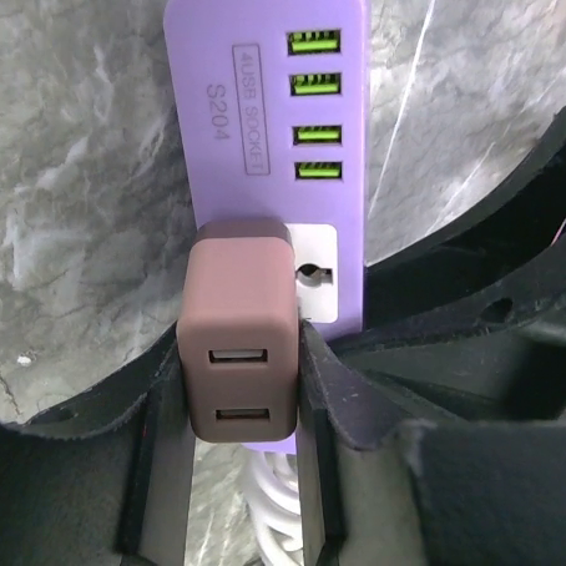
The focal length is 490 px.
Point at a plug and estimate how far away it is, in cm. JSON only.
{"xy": [237, 329], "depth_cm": 10.8}
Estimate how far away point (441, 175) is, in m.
0.244
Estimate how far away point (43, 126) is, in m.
0.128
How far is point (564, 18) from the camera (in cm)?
25.9
